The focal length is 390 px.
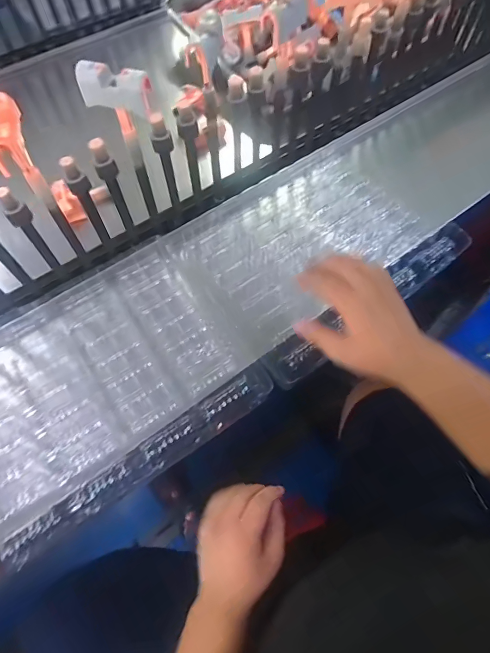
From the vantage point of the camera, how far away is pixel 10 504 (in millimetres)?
409

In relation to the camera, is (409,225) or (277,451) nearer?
(409,225)

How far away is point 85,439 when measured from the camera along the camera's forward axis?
0.453m

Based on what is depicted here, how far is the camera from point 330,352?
41.3 centimetres

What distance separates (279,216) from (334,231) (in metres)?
0.085

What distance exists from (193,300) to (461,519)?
0.506 meters

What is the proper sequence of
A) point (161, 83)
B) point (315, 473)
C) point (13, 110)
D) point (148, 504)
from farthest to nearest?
point (148, 504) → point (161, 83) → point (315, 473) → point (13, 110)

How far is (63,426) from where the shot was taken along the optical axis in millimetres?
463

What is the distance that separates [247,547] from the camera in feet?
1.312

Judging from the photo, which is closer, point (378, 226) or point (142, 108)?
point (142, 108)

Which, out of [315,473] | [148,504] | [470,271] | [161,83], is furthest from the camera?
[470,271]

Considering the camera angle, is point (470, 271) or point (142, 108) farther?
point (470, 271)

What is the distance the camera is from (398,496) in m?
0.635

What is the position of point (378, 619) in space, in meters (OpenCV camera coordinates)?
(0.130, 0.284, 0.379)

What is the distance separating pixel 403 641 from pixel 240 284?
42.4cm

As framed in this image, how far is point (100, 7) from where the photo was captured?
0.853m

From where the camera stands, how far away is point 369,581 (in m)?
0.395

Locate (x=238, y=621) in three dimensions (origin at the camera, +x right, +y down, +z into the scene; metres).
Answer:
(-0.006, 0.284, 0.377)

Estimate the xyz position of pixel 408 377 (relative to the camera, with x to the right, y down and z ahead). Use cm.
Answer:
(16.7, 5.3, 40.2)

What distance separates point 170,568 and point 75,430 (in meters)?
0.343

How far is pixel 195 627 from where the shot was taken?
0.376 meters

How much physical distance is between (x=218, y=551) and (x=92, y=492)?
145mm

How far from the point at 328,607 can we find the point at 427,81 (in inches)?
33.08
